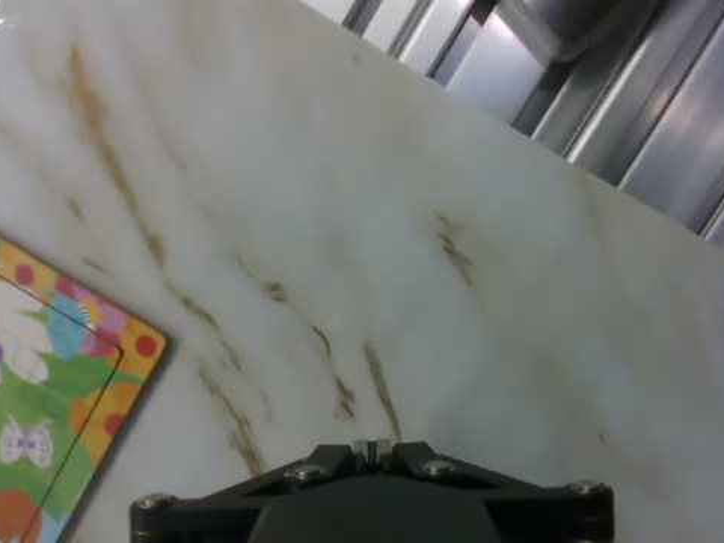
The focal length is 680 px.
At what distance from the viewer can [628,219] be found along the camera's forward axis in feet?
0.890

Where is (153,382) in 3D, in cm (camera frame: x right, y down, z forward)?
(-8.9, 4.7, 29.4)

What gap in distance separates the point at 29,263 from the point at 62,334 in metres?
0.033

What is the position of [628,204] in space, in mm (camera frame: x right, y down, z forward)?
(107, -27, 271)

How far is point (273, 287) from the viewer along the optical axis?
0.287 metres

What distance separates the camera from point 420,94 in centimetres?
27.5

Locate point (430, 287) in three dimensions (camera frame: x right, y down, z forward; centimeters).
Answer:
(2.8, 0.7, 28.1)

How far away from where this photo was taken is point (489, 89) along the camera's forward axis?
0.904 feet

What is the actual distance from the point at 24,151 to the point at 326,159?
5.00 inches

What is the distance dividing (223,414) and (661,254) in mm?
193

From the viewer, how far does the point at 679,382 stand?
27.4 cm

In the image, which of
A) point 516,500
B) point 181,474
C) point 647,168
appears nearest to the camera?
point 516,500

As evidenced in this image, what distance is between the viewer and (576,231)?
27.3cm

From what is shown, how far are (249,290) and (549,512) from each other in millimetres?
192

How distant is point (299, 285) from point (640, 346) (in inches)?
5.58

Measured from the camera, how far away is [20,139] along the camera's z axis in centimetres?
29.1

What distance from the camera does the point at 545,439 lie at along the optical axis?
28.1 cm

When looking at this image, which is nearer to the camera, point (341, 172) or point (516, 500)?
point (516, 500)

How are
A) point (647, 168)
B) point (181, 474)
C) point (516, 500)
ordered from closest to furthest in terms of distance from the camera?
point (516, 500), point (647, 168), point (181, 474)

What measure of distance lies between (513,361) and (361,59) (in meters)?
0.138

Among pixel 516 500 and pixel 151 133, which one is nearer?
pixel 516 500

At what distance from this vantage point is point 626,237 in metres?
0.272

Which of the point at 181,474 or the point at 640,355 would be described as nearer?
the point at 640,355
